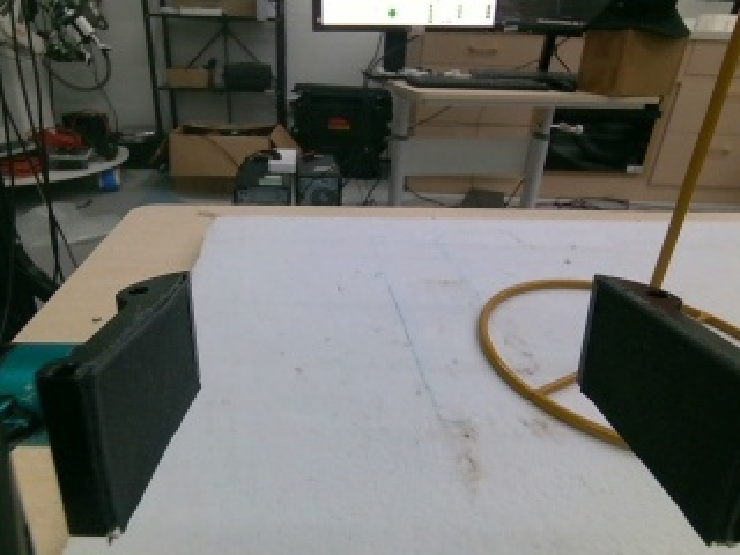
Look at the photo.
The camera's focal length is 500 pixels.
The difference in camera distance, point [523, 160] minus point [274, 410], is 75 inches.
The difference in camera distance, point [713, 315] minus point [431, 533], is 6 inches.
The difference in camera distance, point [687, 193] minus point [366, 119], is -97 inches.
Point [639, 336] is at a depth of 4 inches.
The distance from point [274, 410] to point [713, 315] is 11 inches.
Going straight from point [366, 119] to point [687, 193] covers 103 inches.
